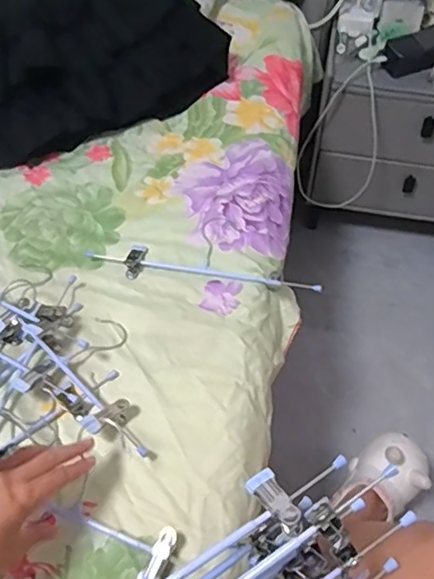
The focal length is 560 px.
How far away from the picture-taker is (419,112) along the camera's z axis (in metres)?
1.044

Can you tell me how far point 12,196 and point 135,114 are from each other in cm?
22.6

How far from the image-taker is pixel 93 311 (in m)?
0.695

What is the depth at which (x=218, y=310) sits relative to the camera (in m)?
0.690

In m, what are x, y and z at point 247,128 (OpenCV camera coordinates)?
(0.049, -0.249, 0.885)

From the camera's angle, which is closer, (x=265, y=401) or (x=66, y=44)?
(x=265, y=401)

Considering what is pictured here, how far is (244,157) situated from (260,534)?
57.6 centimetres

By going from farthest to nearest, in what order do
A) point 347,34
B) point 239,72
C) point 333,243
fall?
point 333,243 > point 347,34 > point 239,72

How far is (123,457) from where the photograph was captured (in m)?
0.578

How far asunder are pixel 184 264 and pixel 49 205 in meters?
0.223

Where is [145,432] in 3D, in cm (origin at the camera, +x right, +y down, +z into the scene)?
(-7.6, 15.4, 60.0)

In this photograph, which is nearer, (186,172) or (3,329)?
(3,329)

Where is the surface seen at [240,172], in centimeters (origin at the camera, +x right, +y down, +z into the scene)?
(3.5, -17.0, 82.6)

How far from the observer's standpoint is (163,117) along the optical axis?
90.9 cm

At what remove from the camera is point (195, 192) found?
804mm

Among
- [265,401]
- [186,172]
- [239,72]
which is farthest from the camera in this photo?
[239,72]

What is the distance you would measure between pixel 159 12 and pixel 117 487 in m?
0.677

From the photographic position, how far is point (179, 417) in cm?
60.2

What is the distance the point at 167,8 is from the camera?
0.858 metres

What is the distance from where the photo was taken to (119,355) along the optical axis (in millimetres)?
653

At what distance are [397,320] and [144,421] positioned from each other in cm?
75.5

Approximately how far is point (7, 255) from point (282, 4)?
0.702m

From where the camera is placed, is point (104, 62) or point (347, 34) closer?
point (104, 62)
